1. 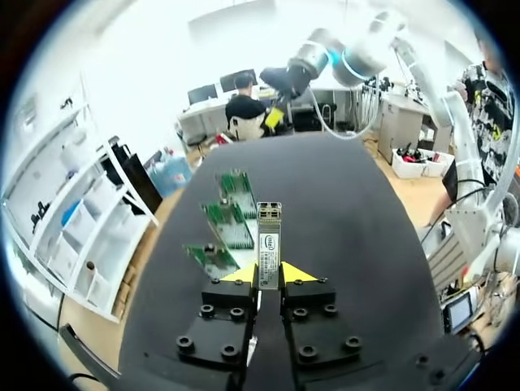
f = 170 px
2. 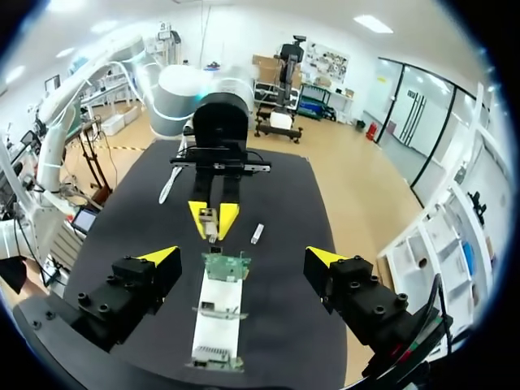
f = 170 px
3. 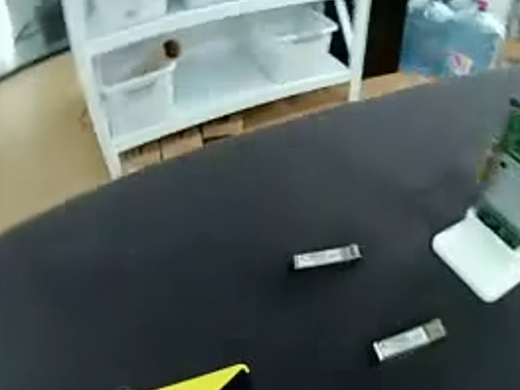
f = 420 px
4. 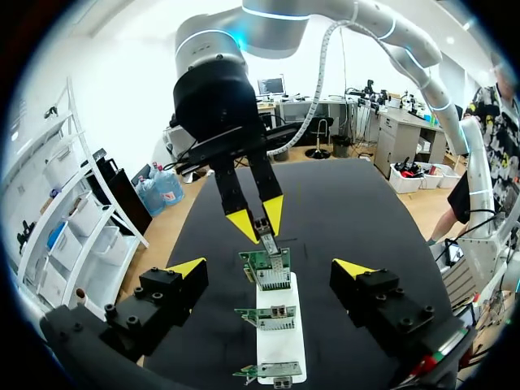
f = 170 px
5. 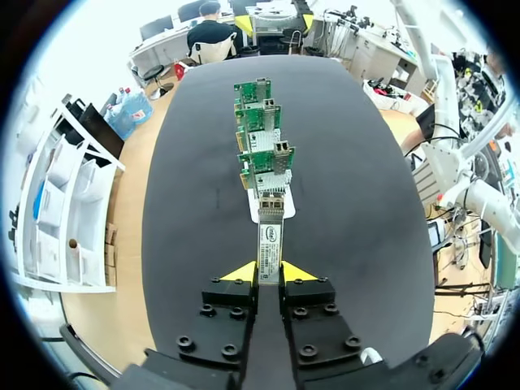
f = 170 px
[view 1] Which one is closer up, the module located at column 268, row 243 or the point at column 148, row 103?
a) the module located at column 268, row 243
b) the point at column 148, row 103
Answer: a
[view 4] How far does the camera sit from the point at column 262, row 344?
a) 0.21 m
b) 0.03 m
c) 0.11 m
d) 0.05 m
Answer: a
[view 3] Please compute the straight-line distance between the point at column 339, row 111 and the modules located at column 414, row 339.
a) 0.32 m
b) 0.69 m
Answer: a
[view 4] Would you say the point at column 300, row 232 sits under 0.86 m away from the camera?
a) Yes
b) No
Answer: a
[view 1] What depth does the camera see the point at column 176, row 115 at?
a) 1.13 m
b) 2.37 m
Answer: b
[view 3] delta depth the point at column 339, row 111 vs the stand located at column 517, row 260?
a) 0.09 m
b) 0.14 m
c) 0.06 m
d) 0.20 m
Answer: d
